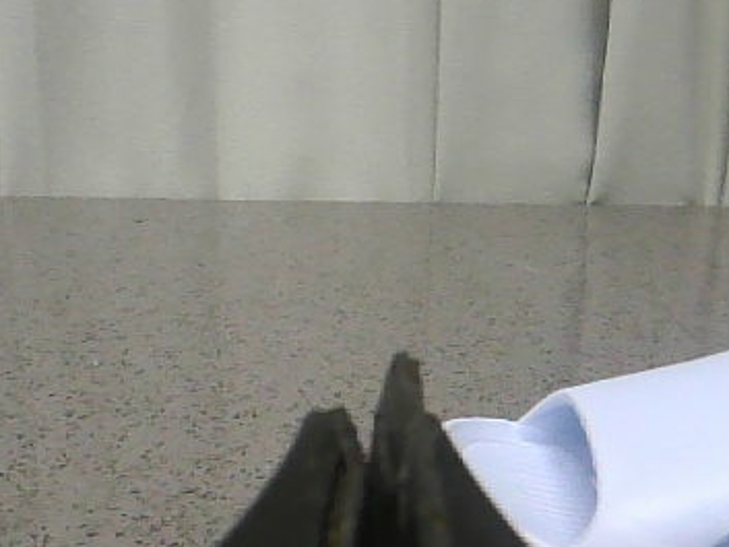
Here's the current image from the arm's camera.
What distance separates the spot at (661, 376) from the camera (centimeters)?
32.4 centimeters
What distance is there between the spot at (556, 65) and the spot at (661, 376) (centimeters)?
45.2 centimeters
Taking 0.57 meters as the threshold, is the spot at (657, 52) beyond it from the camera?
yes
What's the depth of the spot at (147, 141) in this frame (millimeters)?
740 millimeters
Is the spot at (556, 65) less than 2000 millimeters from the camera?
yes
